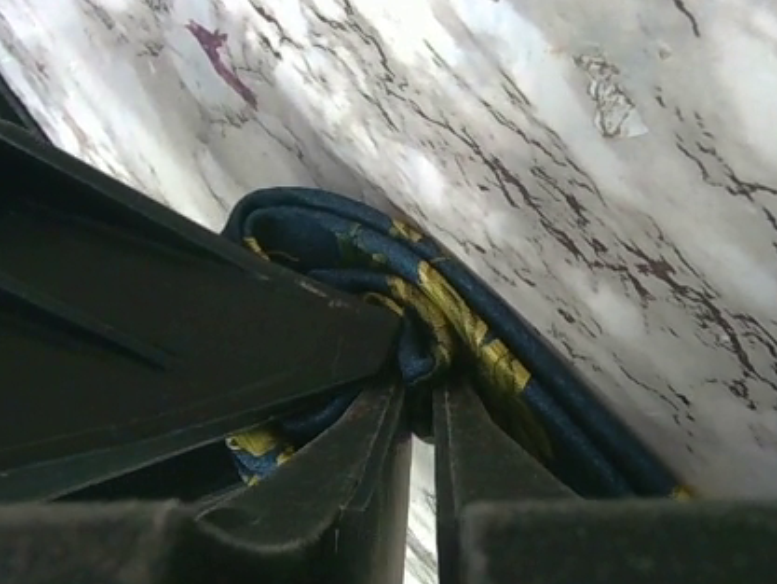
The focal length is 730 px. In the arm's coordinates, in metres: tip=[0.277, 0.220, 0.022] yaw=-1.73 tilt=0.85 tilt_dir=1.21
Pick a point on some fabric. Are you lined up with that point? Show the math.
Fabric: pixel (321, 234)
Going straight down, the gripper lands at: (452, 356)
Gap right in the image: about -0.030 m
Gap up in the image: about 0.021 m
Image right, in the arm's axes = (cos(yaw), sin(yaw)) = (cos(-1.73), sin(-1.73)) = (-0.159, -0.987)
Image up, in the arm's axes = (-sin(yaw), cos(yaw)) = (0.987, -0.159)
Move = gap right * image right + gap up * image up = -0.030 * (-0.159, -0.987) + 0.021 * (0.987, -0.159) = (0.025, 0.026) m
New position = tip + move = (0.277, 0.220) + (0.025, 0.026) = (0.302, 0.246) m
Length of the move = sqrt(0.025^2 + 0.026^2) = 0.036 m
Lined up (within 0.02 m)? 0.036 >= 0.02, so no
